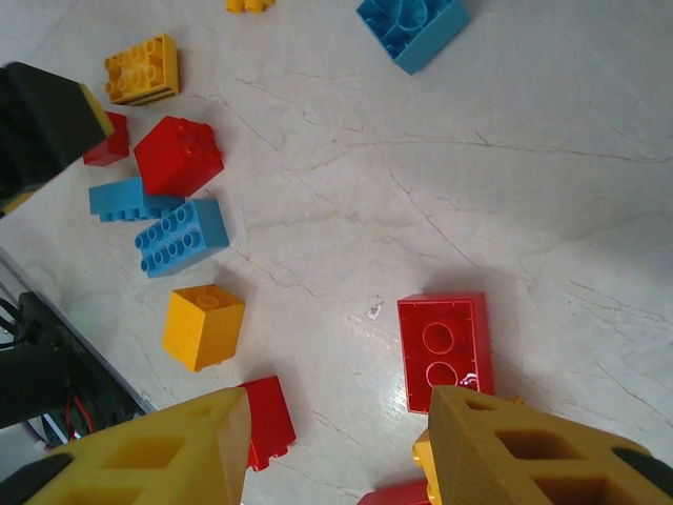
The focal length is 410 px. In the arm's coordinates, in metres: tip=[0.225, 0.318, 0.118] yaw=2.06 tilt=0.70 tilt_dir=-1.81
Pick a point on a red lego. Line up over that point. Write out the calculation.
Red lego: pixel (443, 326)
Spot straight below the gripper: (449, 337)
Gap right in the picture: about -0.003 m
Gap up in the picture: about 0.004 m
Picture right, in the arm's axes = (cos(yaw), sin(yaw)) = (cos(2.06), sin(2.06)) = (-0.470, 0.883)
Picture up, in the arm's axes = (-sin(yaw), cos(yaw)) = (-0.883, -0.470)
Move = gap right * picture right + gap up * picture up = -0.003 * (-0.470, 0.883) + 0.004 * (-0.883, -0.470) = (-0.002, -0.005) m
Goal = tip + move = (0.225, 0.318) + (-0.002, -0.005) = (0.223, 0.313) m
Distance to move = sqrt((-0.002)^2 + (-0.005)^2) = 0.005 m
Lined up before moving (within 0.02 m)? 0.005 < 0.02, so yes
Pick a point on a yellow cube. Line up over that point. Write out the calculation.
Yellow cube: pixel (204, 318)
Spot straight below the gripper: (449, 337)
Gap right in the picture: about -0.135 m
Gap up in the picture: about -0.002 m
Picture right, in the arm's axes = (cos(yaw), sin(yaw)) = (cos(2.06), sin(2.06)) = (-0.470, 0.883)
Picture up, in the arm's axes = (-sin(yaw), cos(yaw)) = (-0.883, -0.470)
Move = gap right * picture right + gap up * picture up = -0.135 * (-0.470, 0.883) + (-0.002) * (-0.883, -0.470) = (0.065, -0.118) m
Goal = tip + move = (0.225, 0.318) + (0.065, -0.118) = (0.290, 0.200) m
Distance to move = sqrt(0.065^2 + (-0.118)^2) = 0.135 m
Lined up before moving (within 0.02 m)? 0.135 >= 0.02, so no
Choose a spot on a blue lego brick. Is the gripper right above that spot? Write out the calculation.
Blue lego brick: pixel (190, 234)
Spot straight below the gripper: (449, 337)
Gap right in the picture: about -0.153 m
Gap up in the picture: about 0.045 m
Picture right, in the arm's axes = (cos(yaw), sin(yaw)) = (cos(2.06), sin(2.06)) = (-0.470, 0.883)
Picture up, in the arm's axes = (-sin(yaw), cos(yaw)) = (-0.883, -0.470)
Move = gap right * picture right + gap up * picture up = -0.153 * (-0.470, 0.883) + 0.045 * (-0.883, -0.470) = (0.032, -0.156) m
Goal = tip + move = (0.225, 0.318) + (0.032, -0.156) = (0.257, 0.162) m
Distance to move = sqrt(0.032^2 + (-0.156)^2) = 0.159 m
Lined up (within 0.02 m)? 0.159 >= 0.02, so no
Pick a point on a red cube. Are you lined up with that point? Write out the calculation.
Red cube: pixel (113, 149)
Spot straight below the gripper: (449, 337)
Gap right in the picture: about -0.251 m
Gap up in the picture: about 0.111 m
Picture right, in the arm's axes = (cos(yaw), sin(yaw)) = (cos(2.06), sin(2.06)) = (-0.470, 0.883)
Picture up, in the arm's axes = (-sin(yaw), cos(yaw)) = (-0.883, -0.470)
Move = gap right * picture right + gap up * picture up = -0.251 * (-0.470, 0.883) + 0.111 * (-0.883, -0.470) = (0.020, -0.274) m
Goal = tip + move = (0.225, 0.318) + (0.020, -0.274) = (0.245, 0.044) m
Distance to move = sqrt(0.020^2 + (-0.274)^2) = 0.275 m
Lined up (within 0.02 m)? 0.275 >= 0.02, so no
